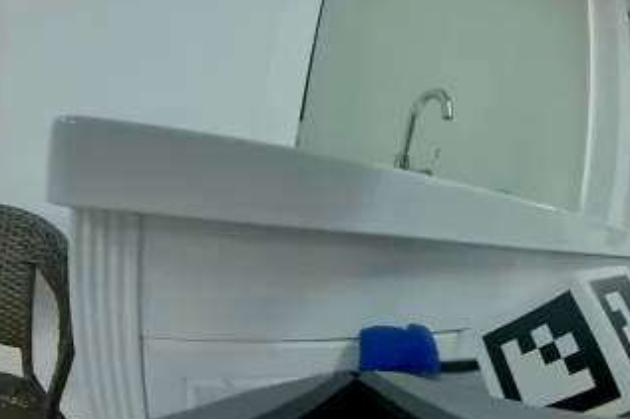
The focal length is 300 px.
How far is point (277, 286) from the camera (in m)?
0.21
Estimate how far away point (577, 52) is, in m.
1.45
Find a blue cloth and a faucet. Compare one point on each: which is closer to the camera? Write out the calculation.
Blue cloth: at (398, 348), depth ~ 23.5 cm
Faucet: at (410, 130), depth ~ 77.2 cm
Depths: 23.5 < 77.2
Closer to the camera: blue cloth
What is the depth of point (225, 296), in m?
0.20
